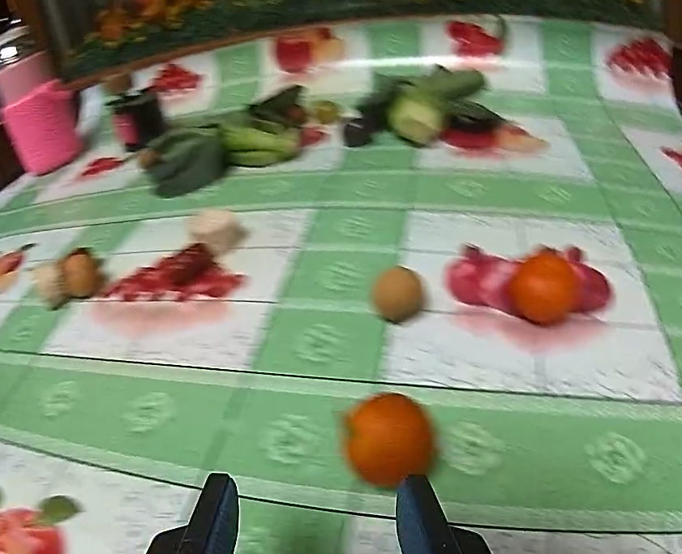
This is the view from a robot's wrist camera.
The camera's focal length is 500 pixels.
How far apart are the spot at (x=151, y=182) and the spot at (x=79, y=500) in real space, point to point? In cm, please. 31.3 cm or so.
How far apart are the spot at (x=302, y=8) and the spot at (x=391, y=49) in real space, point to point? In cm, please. 83.4 cm or so.
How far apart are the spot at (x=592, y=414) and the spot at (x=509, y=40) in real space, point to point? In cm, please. 46.3 cm or so.
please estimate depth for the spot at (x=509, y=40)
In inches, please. Depth: 19.6 in.
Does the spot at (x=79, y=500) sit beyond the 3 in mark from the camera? Yes.
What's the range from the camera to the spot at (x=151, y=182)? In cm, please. 41.8 cm from the camera.
